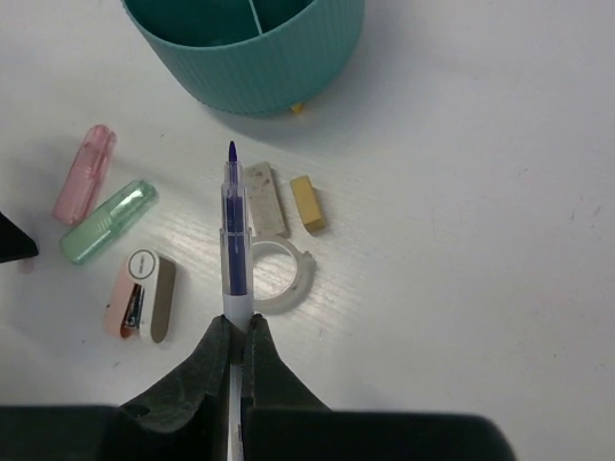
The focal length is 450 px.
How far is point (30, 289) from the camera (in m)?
0.357
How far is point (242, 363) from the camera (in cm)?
10.2
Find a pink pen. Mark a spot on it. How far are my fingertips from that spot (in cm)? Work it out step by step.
Where the fingertips would meet: at (240, 329), depth ≈ 14.9 cm
Pink pen: at (89, 168), depth ≈ 35.3 cm
Ahead = object depth - fingertip depth = 35.3 - 14.9 = 20.4 cm
Right of the fingertips ≈ -12.7 cm
Down from the fingertips ≈ -10.0 cm
Distance = sqrt(ahead^2 + right^2 + down^2) = sqrt(20.4^2 + (-12.7)^2 + (-10.0)^2) = 26.0 cm
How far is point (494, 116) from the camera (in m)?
0.289
